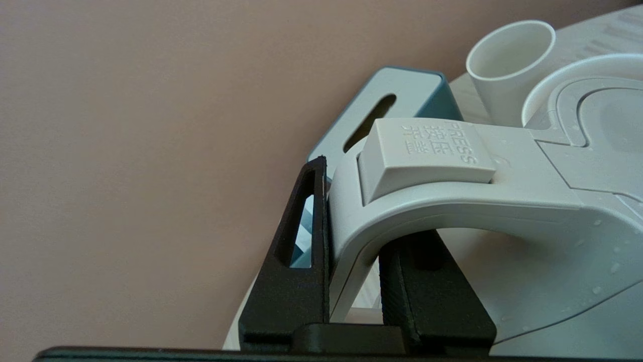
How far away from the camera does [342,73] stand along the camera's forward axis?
1.464 ft

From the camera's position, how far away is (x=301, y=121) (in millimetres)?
458

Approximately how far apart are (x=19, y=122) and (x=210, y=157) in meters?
0.189

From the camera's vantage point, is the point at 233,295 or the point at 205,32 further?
the point at 233,295

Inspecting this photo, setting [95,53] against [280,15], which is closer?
[95,53]

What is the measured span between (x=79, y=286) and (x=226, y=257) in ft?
0.645

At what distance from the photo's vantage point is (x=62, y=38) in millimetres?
308

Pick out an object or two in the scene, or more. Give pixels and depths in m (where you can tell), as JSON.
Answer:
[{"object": "small handleless cup", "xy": [507, 65], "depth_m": 0.351}, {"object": "teal tissue box", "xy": [382, 100], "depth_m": 0.427}, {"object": "white kettle", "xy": [527, 201]}]

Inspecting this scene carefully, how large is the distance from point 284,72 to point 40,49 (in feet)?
0.793

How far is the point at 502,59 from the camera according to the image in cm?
35.0

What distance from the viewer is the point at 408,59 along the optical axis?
47.9cm

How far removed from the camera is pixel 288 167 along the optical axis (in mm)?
486

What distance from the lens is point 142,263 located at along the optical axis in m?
0.465

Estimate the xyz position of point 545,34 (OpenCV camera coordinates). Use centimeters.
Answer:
(21.2, -14.2, 31.1)

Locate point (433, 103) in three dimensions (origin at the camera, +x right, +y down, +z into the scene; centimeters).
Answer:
(12.6, -9.1, 37.4)

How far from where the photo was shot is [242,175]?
1.516 ft

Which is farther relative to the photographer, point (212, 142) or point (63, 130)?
point (212, 142)

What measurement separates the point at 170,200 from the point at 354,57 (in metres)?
0.312
